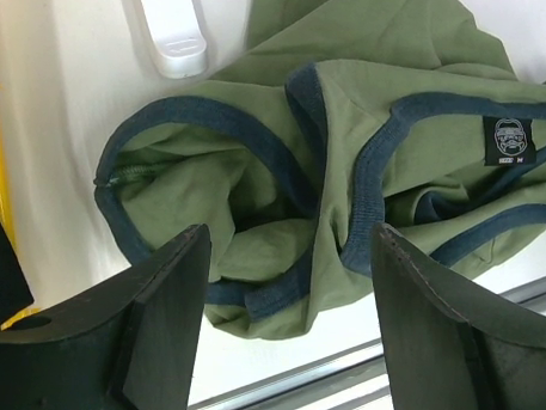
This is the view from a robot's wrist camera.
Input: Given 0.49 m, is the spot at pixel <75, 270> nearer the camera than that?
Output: Yes
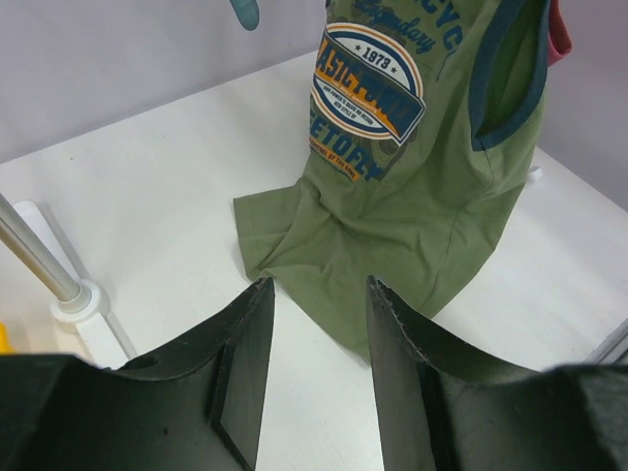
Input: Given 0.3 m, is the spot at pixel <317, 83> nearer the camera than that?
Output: No
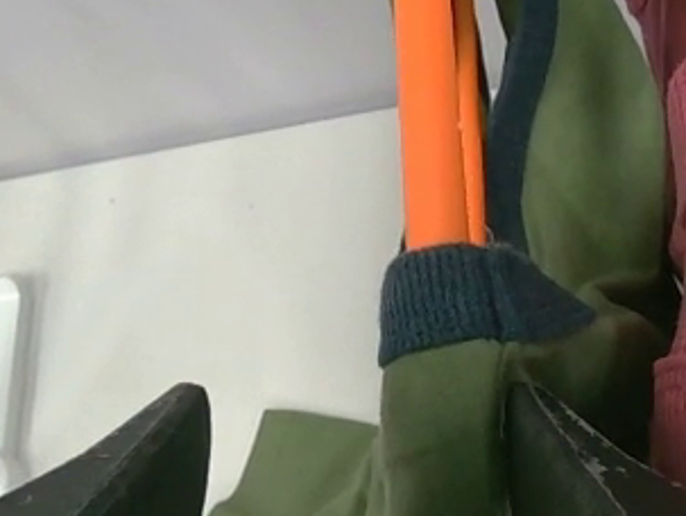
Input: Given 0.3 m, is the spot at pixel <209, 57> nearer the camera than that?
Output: No
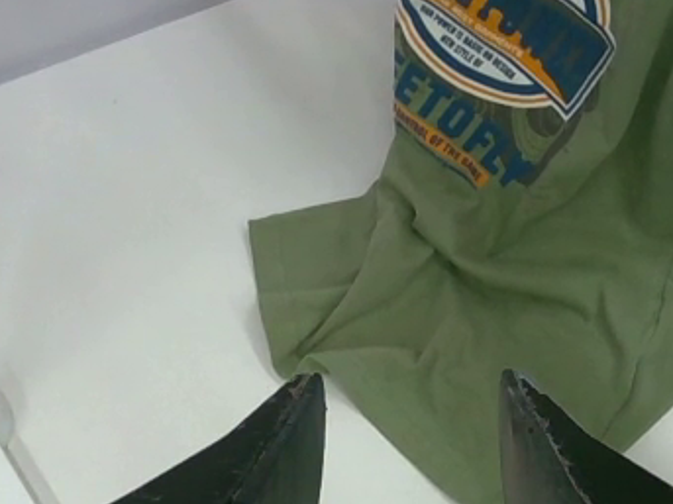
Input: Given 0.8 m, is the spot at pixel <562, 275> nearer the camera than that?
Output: Yes
